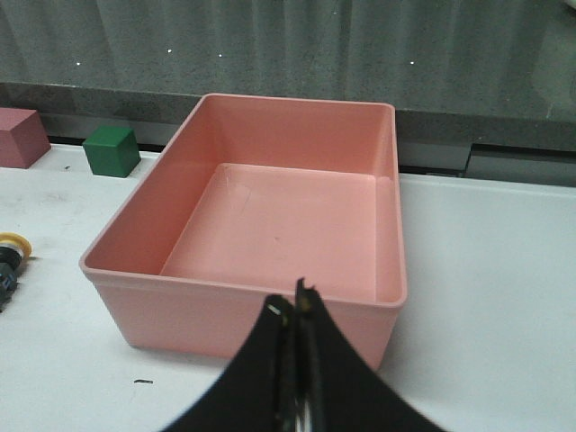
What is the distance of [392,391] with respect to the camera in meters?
0.07

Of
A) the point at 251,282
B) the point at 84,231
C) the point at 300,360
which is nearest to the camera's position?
the point at 300,360

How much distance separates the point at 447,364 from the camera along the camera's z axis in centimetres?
37.7

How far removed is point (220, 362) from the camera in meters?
0.38

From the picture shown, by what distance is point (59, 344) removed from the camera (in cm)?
39.6

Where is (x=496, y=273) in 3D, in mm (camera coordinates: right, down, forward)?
(216, 69, 458)

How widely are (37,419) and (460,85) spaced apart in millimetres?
594

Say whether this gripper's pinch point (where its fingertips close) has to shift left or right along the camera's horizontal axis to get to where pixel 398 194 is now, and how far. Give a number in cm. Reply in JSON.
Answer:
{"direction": "right", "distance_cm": 9.7}

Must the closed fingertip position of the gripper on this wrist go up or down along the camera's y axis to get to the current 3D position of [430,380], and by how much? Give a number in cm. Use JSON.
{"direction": "down", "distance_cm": 11.1}

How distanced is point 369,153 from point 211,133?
206 millimetres

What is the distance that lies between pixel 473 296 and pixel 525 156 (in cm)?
23.7

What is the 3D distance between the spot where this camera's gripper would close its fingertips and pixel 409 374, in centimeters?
29.2

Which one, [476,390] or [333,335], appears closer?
[333,335]

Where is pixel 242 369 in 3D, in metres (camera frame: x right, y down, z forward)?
(-0.008, 0.029, 0.079)

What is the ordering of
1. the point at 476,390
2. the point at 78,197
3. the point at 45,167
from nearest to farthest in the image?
the point at 476,390 < the point at 78,197 < the point at 45,167

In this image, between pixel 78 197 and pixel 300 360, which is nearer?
pixel 300 360

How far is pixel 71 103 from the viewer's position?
2.043 ft

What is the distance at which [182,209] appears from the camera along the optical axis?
49.9 centimetres

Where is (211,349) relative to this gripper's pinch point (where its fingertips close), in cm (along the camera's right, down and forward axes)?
(-6.5, 8.8, 25.5)

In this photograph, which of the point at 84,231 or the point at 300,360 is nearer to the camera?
the point at 300,360

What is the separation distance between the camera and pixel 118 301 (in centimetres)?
34.5

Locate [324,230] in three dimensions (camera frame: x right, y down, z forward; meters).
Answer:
(0.045, 0.029, 0.507)

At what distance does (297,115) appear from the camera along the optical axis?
1.827 ft

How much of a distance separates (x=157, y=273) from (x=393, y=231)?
0.24m

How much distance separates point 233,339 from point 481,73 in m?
0.51

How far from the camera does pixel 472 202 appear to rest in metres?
0.55
